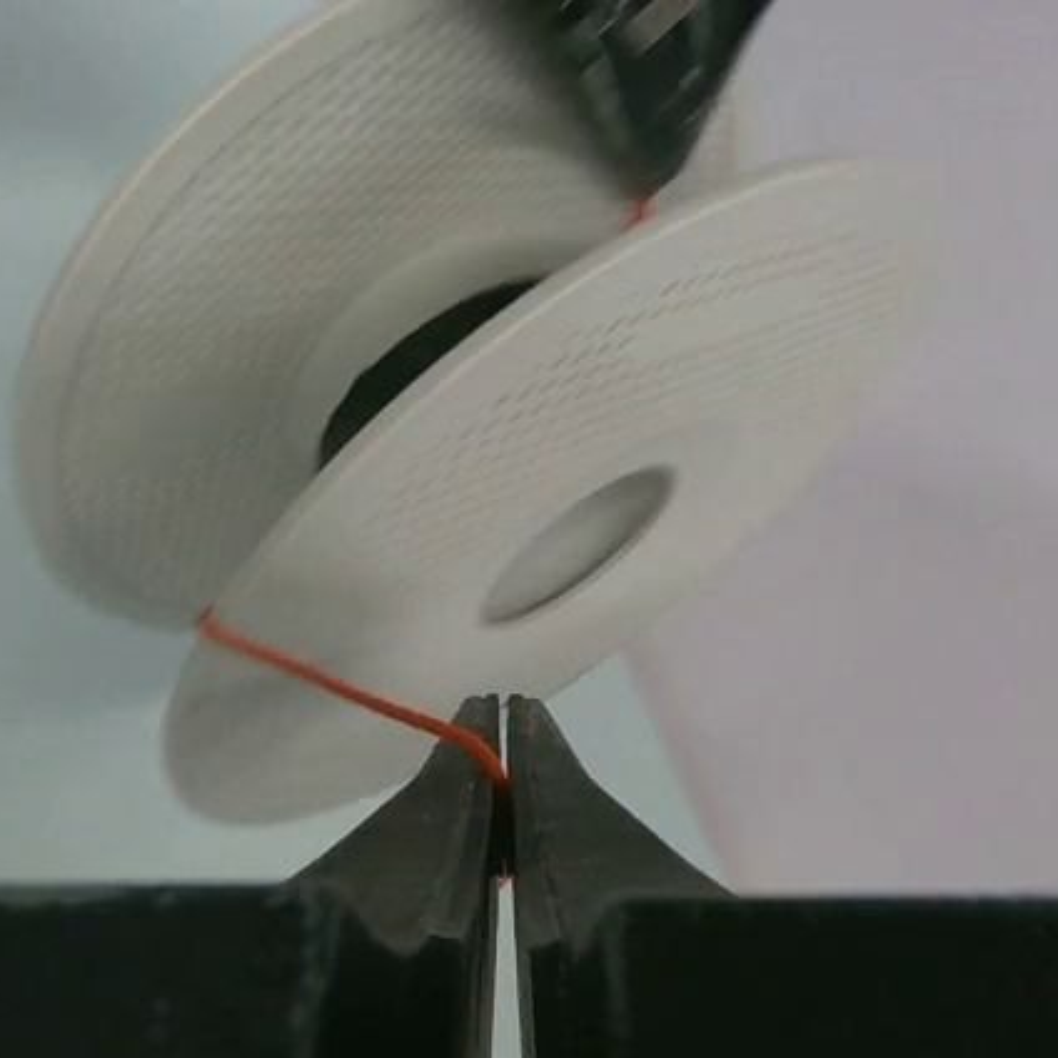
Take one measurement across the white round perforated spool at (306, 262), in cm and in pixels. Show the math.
Actual size ≈ 13.3 cm
Edge pixels: (27, 516), (531, 59)
Size in the image = √((531 − 27)² + (516 − 59)²) = 680 px
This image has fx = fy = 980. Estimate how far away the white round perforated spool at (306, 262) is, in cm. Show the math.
Distance from the camera = focal length × actual size / size in the image = 980 × 13.3 / 680 = 19.2 cm
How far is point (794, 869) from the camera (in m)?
0.671
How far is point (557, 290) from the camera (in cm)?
14.2
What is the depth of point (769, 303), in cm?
17.3
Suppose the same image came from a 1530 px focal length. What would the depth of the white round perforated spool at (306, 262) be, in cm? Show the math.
Distance from the camera = focal length × actual size / size in the image = 1530 × 13.3 / 680 = 29.9 cm
